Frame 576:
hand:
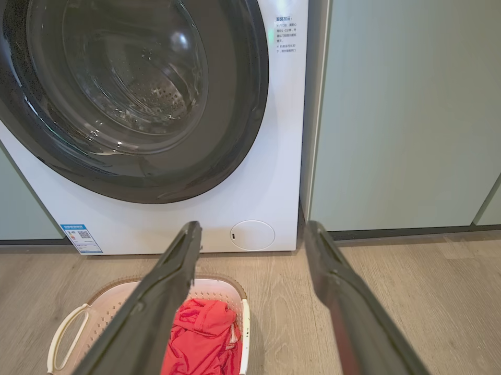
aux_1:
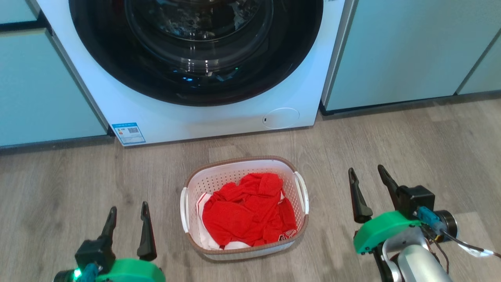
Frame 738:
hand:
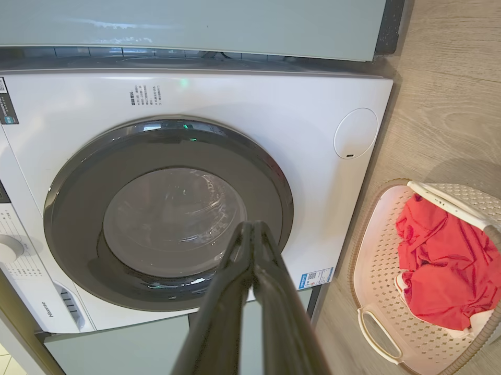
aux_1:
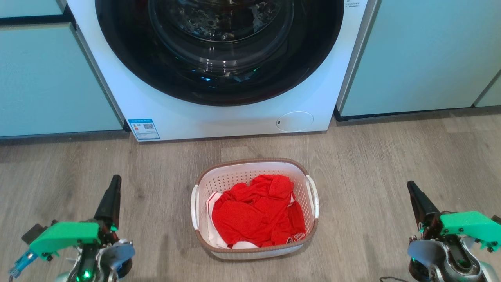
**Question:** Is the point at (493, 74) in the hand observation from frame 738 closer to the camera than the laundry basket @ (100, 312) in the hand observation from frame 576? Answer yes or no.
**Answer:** yes

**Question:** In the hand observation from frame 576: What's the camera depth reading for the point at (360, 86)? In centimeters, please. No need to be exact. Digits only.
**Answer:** 44

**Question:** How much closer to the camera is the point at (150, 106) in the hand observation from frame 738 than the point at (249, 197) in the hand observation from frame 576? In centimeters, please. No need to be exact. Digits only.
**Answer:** 14

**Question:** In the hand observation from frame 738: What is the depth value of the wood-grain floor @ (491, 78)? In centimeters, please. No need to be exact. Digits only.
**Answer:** 37

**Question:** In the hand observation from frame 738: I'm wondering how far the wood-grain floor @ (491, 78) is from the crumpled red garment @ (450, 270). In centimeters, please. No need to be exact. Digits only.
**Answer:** 30

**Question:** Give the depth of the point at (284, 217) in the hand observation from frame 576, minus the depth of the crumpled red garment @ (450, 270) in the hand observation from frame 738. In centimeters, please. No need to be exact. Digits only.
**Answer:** 22

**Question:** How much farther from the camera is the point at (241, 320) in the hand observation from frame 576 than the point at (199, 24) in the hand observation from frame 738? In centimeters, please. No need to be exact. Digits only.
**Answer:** 6

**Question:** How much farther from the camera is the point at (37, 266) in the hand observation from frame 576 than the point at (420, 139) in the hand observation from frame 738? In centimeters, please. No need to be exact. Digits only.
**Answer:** 22

